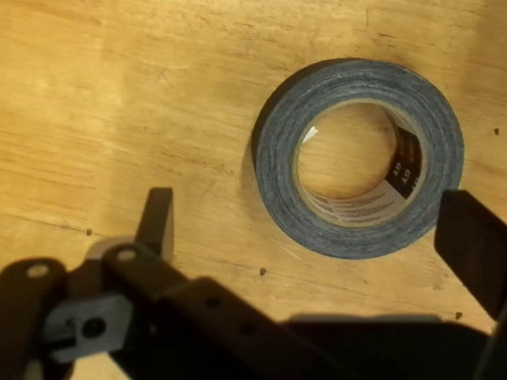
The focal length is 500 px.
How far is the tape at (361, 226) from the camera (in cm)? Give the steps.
True size ≈ 12.9 cm
Edge pixels: (253, 158), (463, 158)
Size in pixels = 463 - 253 = 210 px
Distance from the camera = focal length · true size / size in pixels = 500 · 12.9 / 210 = 30.7 cm
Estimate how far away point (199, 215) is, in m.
0.368
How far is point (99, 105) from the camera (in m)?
0.354
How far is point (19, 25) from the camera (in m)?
0.344
